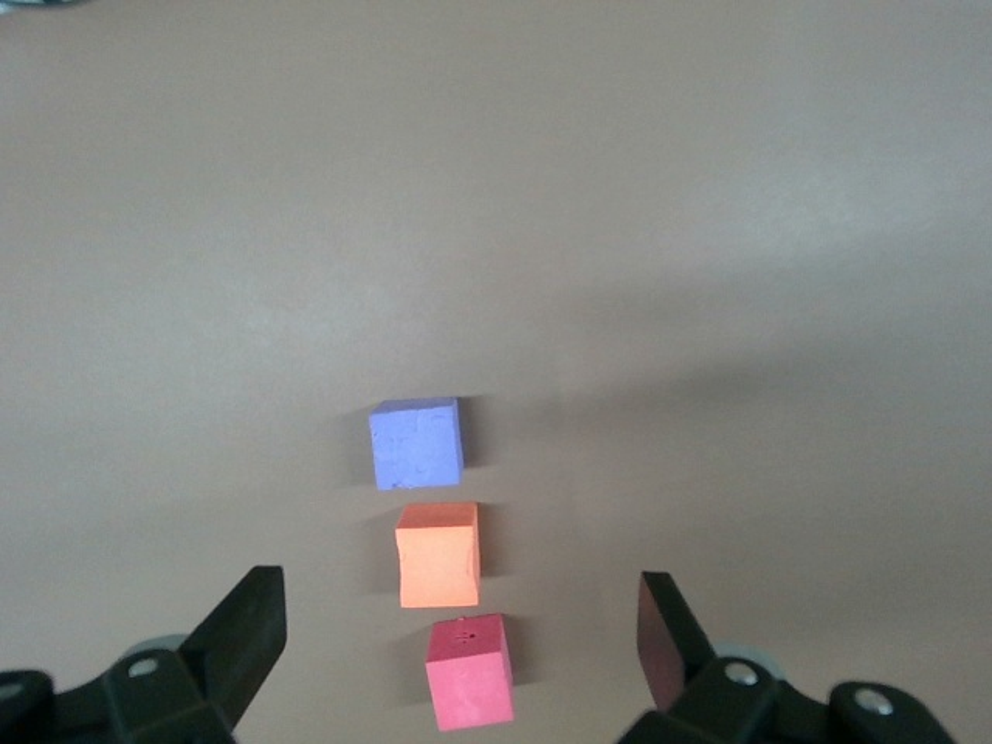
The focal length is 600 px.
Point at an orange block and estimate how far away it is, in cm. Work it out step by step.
Position in the image: (436, 533)
Edges: (435, 504), (441, 606)
Span in the image = √((441 - 435)² + (606 - 504)²) = 102 px
Physical span ≈ 7.9 cm
Depth = focal length · physical span / span in the image = 600 · 7.9 / 102 = 46.5 cm
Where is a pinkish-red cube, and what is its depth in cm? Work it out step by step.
Position in the image: (470, 675)
Edges: (427, 679), (509, 666)
Span in the image = √((509 - 427)² + (679 - 666)²) = 83 px
Physical span ≈ 6.4 cm
Depth = focal length · physical span / span in the image = 600 · 6.4 / 83 = 46.3 cm
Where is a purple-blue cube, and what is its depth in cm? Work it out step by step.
Position in the image: (414, 433)
Edges: (373, 446), (460, 440)
Span in the image = √((460 - 373)² + (446 - 440)²) = 87 px
Physical span ≈ 6.4 cm
Depth = focal length · physical span / span in the image = 600 · 6.4 / 87 = 44.1 cm
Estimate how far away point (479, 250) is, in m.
0.483
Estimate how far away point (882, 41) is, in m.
0.468
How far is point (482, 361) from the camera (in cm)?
49.3
